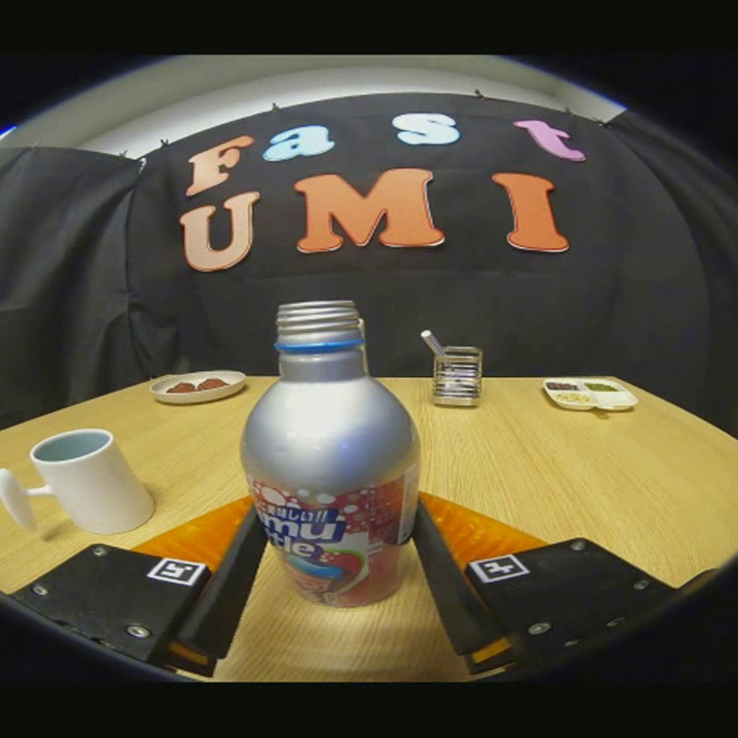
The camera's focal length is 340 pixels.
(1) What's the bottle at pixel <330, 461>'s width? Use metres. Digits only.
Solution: 0.060
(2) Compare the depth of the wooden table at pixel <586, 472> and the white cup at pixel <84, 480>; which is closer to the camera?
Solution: white cup
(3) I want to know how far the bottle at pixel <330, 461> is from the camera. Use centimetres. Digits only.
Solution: 9.7
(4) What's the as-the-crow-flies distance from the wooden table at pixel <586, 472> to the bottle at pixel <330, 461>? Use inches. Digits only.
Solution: 12.0
